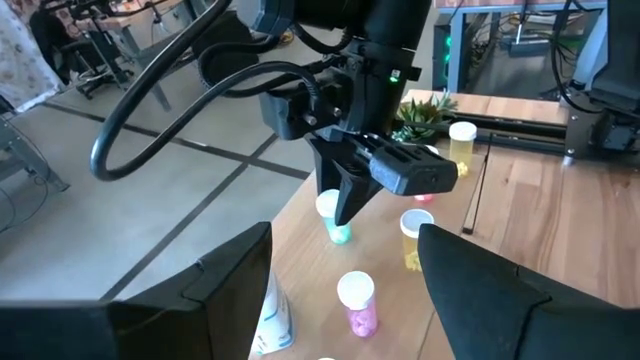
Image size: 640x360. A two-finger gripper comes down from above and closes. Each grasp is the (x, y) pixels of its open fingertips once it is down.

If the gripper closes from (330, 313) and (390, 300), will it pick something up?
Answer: Yes

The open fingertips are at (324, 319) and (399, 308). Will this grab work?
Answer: Yes

